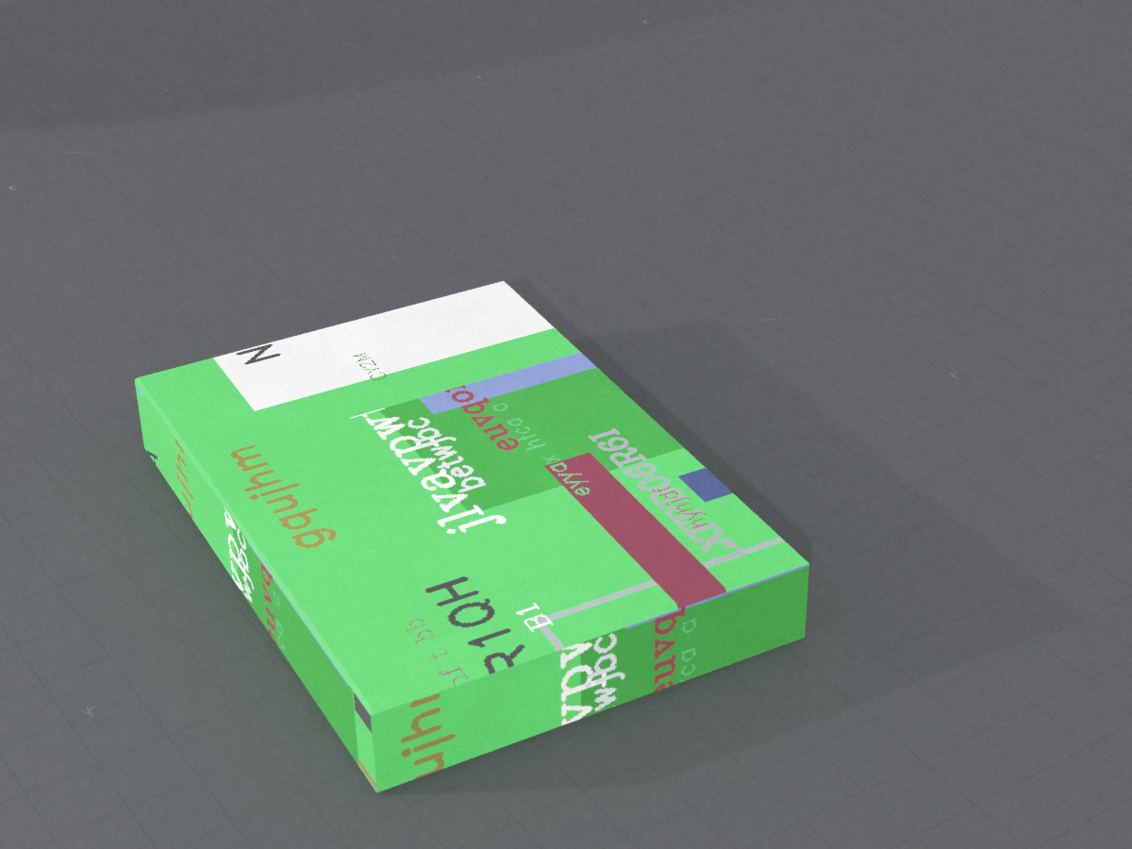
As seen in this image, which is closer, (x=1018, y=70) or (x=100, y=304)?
(x=100, y=304)

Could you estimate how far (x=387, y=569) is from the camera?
0.421 m

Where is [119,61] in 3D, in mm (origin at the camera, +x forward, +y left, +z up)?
(701, 151, 122)

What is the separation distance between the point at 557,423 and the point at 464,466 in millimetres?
27

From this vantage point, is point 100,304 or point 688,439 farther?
point 100,304

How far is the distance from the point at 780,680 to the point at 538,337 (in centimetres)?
11.8

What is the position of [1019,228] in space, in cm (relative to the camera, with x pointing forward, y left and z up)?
(58.9, -12.9, 5.6)

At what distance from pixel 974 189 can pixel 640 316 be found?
0.125m

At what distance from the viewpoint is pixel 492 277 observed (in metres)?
0.568

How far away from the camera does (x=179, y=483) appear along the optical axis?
473mm

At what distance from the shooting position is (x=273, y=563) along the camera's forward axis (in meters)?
0.423

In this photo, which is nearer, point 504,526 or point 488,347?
point 504,526

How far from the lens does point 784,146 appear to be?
637 millimetres

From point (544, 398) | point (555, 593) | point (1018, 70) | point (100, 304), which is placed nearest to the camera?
point (555, 593)

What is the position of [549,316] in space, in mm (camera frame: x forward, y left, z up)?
(550, 4, 29)

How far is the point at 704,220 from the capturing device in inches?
23.47

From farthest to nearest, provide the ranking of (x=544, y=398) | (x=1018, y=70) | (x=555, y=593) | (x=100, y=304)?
(x=1018, y=70)
(x=100, y=304)
(x=544, y=398)
(x=555, y=593)

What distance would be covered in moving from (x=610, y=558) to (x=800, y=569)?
39 mm

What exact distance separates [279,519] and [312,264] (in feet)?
0.506

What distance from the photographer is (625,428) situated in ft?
1.524

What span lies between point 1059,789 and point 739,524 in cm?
8.5

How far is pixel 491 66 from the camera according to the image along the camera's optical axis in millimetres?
693

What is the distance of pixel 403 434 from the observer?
46.4 cm
